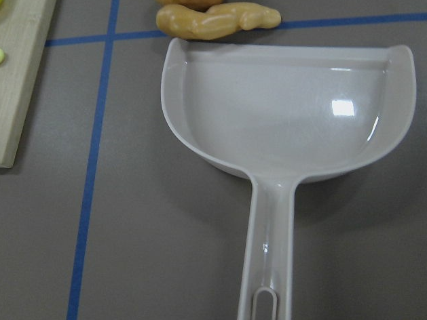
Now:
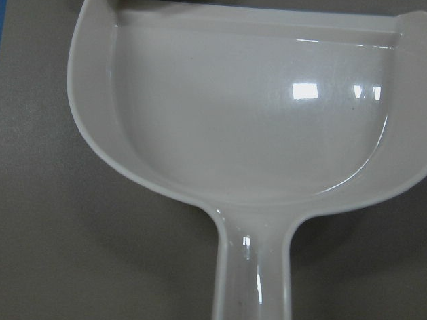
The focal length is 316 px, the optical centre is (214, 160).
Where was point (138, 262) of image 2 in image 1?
[199, 217]
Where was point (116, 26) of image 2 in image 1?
[185, 62]
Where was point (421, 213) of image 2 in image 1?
[402, 189]
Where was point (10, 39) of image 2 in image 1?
[115, 73]
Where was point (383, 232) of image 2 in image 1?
[372, 202]
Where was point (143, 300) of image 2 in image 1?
[202, 241]
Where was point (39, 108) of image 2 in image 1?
[135, 118]
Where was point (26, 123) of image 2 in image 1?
[126, 127]
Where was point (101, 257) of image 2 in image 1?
[175, 213]
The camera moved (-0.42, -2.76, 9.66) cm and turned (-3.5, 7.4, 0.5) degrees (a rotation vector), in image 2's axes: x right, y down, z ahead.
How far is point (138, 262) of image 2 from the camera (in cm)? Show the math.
Match in image 1: (199, 217)
Lens distortion: small
Corrected for the turn = (199, 217) rotated by (3.5, -7.4, -0.5) degrees = (158, 198)
Parallax in y = 198 - 262 = -64 px
Pixels from centre = 198 - 160 = 38 px
Depth = (focal length × move down - pixels from centre × move ahead) / parallax = (316 × (-2.76) - 38 × 9.66) / (-64) = (-872.16 - 367.08) / (-64) = -1239.24 / (-64) = 19.4 cm
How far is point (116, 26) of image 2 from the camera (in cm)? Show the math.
Match in image 1: (185, 62)
Lens distortion: small
Corrected for the turn = (185, 62) rotated by (3.5, -7.4, -0.5) degrees = (141, 39)
Parallax in x = 141 - 116 = 25 px
Pixels from centre = 141 - 214 = -73 px
Depth = (focal length × move right - pixels from centre × move ahead) / parallax = (316 × (-0.42) - (-73) × 9.66) / 25 = (-132.72 - (-705.18)) / 25 = 572.46 / 25 = 22.9 cm
